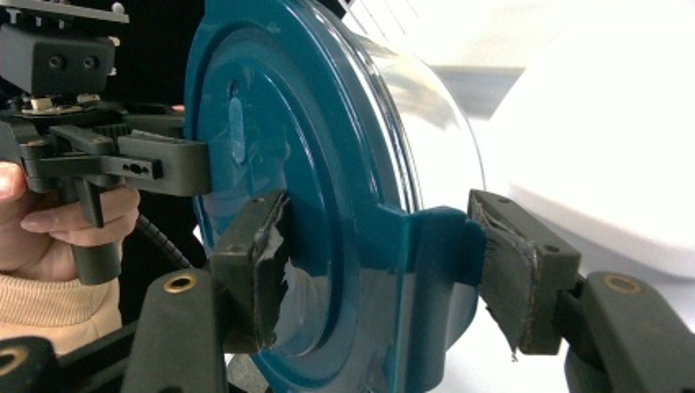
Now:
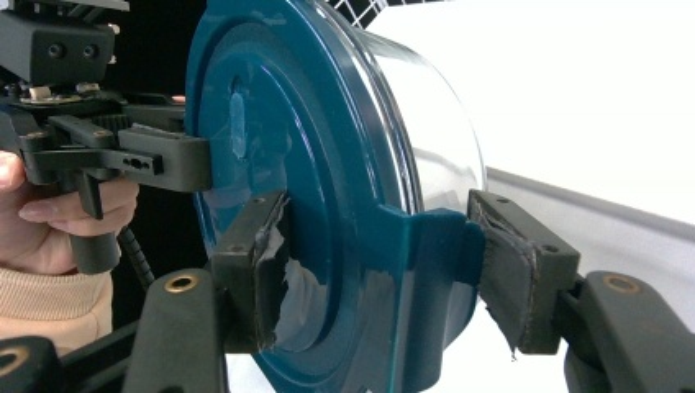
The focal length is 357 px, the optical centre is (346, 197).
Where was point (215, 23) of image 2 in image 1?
moved
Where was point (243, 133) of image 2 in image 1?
moved
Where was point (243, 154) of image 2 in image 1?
moved
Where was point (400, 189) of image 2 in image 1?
moved
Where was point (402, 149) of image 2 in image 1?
moved
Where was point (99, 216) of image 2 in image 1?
moved
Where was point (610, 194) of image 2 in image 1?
out of view
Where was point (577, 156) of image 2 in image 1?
out of view
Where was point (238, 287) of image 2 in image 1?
on the gripper
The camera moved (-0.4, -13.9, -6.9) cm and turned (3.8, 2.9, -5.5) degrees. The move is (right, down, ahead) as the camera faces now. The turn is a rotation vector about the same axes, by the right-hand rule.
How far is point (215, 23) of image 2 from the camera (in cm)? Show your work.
Match in image 1: it moved, so can't triangulate
Depth by eye: about 11.9 cm
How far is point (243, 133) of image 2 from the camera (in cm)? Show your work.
Match in image 1: it moved, so can't triangulate
Depth by eye: about 12.1 cm
